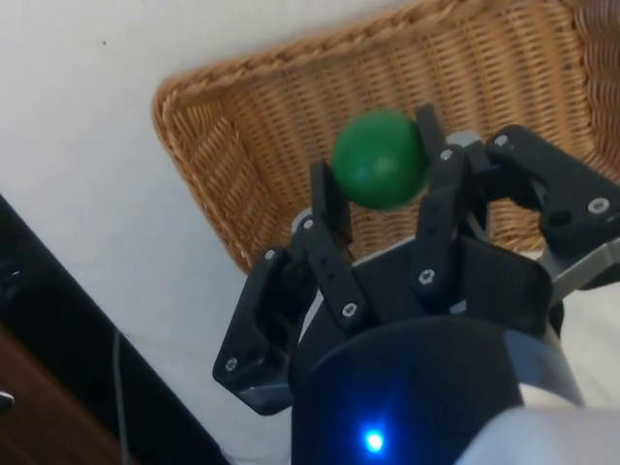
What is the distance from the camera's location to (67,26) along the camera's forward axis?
419 mm

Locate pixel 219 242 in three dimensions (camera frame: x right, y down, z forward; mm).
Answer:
(-85, 0, 538)

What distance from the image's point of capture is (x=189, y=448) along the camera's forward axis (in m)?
0.954

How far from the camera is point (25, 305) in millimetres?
787

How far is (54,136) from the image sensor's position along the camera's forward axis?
0.486 m

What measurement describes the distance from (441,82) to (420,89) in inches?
0.54

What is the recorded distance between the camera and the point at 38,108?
47.1 cm

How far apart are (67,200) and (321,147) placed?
0.811 feet

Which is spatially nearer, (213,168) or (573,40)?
(573,40)

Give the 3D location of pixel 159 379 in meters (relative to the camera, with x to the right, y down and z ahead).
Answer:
(-0.183, 0.163, 0.710)

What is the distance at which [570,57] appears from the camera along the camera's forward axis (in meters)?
0.371

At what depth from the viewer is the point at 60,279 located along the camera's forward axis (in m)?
0.735

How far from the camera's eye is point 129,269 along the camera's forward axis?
1.911 feet

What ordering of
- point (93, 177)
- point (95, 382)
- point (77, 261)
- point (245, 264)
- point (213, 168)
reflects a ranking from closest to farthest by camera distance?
1. point (213, 168)
2. point (245, 264)
3. point (93, 177)
4. point (77, 261)
5. point (95, 382)

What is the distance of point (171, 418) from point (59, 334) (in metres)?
0.212

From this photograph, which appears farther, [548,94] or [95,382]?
[95,382]
